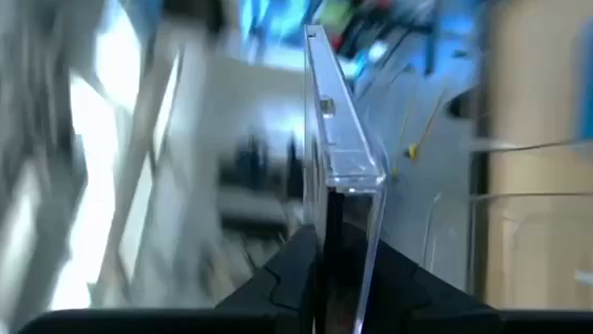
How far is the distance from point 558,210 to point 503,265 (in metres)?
0.105

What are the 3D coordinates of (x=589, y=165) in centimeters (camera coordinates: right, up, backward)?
(29.2, 0.1, -33.9)

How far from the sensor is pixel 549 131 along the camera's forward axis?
39.8 cm

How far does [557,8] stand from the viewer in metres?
0.419

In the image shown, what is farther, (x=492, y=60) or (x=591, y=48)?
(x=492, y=60)

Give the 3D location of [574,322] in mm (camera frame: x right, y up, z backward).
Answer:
(27, -15, -33)

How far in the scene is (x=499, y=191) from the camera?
464mm

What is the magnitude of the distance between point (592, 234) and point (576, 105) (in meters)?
0.138

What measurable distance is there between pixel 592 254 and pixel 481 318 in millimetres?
394

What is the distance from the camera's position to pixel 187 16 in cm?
264.5

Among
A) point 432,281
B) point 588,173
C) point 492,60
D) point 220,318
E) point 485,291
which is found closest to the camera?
point 220,318

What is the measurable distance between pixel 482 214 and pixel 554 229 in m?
0.120

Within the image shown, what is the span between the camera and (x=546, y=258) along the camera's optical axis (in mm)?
370

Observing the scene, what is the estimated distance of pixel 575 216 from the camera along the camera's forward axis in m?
0.345

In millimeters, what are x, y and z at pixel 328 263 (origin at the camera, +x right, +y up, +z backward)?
(7, -20, -70)

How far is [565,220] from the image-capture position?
35.7 centimetres

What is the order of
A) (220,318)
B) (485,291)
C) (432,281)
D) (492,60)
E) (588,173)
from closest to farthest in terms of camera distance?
1. (220,318)
2. (432,281)
3. (588,173)
4. (485,291)
5. (492,60)

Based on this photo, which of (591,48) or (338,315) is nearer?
(338,315)

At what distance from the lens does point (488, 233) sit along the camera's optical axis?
0.463 meters

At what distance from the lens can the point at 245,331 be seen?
0.035 metres

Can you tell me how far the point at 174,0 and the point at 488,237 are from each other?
2.835 metres

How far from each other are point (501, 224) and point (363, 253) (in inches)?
18.34

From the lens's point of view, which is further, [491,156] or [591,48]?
[491,156]
